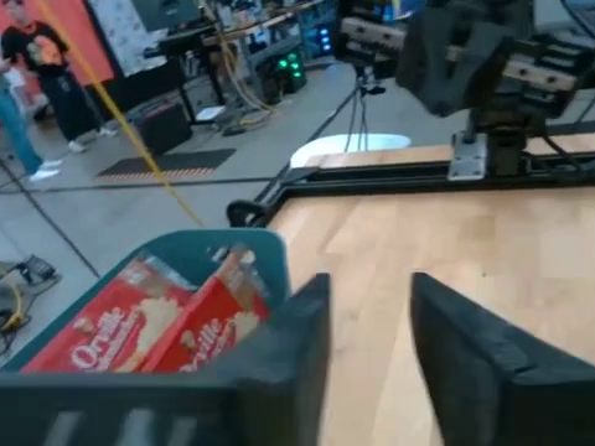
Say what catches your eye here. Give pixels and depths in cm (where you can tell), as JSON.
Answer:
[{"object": "basket", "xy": [243, 248]}, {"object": "bags", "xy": [143, 333], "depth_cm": 35.4}]

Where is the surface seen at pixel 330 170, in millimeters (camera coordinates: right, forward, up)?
(63, 744, 98)

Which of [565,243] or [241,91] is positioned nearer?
[565,243]

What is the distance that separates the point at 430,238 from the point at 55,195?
4.33 metres

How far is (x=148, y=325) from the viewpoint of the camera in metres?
0.36

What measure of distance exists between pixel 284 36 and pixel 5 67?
302.2 cm

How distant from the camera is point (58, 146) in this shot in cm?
531.3

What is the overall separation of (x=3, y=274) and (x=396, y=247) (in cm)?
289.8

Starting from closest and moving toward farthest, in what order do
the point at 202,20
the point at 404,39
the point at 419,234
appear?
the point at 404,39
the point at 419,234
the point at 202,20

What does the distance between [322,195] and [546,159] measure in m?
0.36

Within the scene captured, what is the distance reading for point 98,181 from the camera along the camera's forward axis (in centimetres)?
404.8

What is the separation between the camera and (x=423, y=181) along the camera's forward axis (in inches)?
24.30

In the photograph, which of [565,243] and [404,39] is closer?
[404,39]

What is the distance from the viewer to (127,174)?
404.4cm

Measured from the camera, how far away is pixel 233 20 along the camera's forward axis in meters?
4.64

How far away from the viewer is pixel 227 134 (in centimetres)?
425.1

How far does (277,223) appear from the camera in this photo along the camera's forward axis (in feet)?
2.20

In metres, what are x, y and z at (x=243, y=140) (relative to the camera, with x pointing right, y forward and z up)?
(-0.506, 3.948, 0.793)
